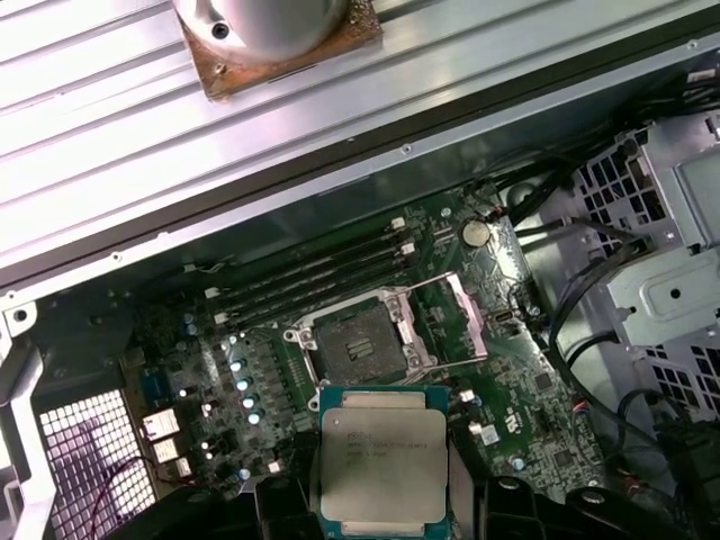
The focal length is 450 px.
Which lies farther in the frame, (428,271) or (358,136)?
(428,271)

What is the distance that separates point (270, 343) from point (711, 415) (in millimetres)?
309

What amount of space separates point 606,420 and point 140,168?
42.8 centimetres

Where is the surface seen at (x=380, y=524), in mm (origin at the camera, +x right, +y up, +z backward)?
(8, -84, -148)

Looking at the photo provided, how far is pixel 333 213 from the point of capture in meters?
0.298

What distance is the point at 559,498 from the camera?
1.077ft

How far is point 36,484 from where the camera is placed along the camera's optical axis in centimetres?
20.5

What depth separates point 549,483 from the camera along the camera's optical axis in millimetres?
331

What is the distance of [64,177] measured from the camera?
0.372 meters

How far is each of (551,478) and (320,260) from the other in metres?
0.239

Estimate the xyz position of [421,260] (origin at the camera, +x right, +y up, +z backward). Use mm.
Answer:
(49, 11, -344)

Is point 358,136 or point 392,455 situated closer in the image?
point 392,455

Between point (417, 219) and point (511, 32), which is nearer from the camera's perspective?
point (417, 219)

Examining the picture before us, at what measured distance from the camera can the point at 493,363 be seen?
338 millimetres

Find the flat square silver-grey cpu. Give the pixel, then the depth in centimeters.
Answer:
(383,467), 14.9 centimeters

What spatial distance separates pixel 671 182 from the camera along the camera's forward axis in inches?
10.37

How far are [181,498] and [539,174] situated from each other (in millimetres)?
347

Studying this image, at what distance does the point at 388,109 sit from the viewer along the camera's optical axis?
0.371 meters
